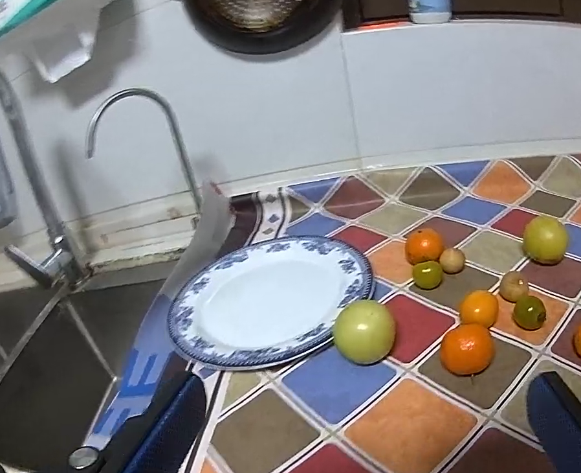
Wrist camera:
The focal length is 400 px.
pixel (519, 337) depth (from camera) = 11 in
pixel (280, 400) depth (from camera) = 12 in
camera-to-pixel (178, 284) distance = 18 in
